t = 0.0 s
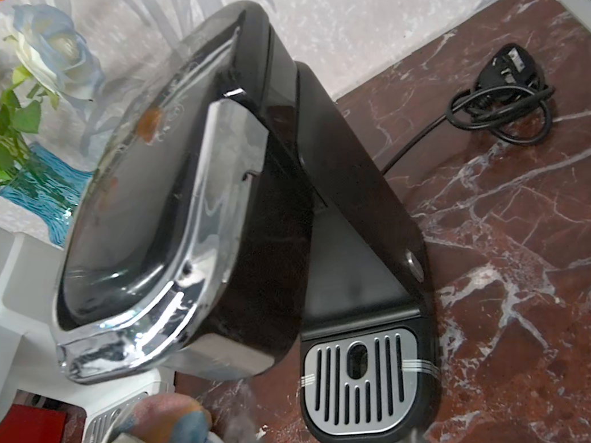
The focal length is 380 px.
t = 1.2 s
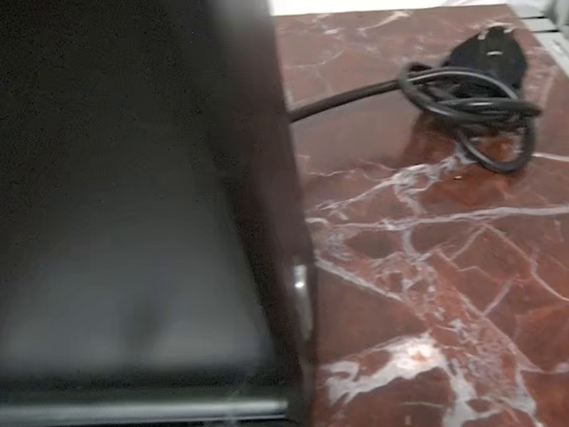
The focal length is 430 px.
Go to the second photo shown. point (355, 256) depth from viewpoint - 0.22 metres
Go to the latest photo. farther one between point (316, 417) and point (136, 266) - point (316, 417)
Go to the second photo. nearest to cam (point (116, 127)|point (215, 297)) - point (116, 127)
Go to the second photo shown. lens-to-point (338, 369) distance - 0.18 metres
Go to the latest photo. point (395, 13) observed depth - 0.40 metres
